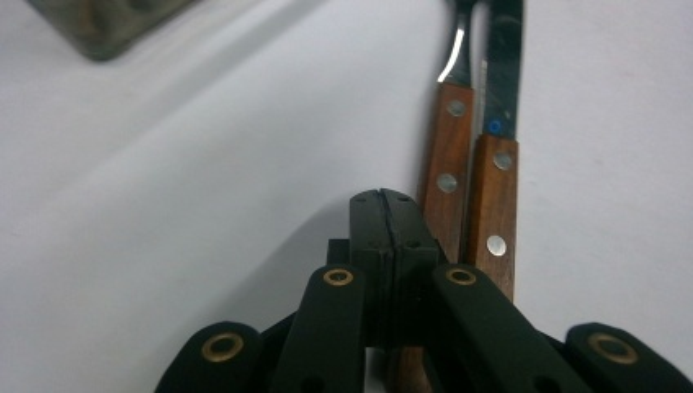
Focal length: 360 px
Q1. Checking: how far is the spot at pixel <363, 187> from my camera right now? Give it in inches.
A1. 4.7

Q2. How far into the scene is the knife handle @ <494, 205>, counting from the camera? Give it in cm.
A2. 11.2

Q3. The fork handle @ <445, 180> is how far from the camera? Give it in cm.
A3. 11.6

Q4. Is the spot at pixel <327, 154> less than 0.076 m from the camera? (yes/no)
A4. no

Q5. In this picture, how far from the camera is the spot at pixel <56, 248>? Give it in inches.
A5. 4.3

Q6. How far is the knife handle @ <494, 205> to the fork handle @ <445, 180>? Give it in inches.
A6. 0.7

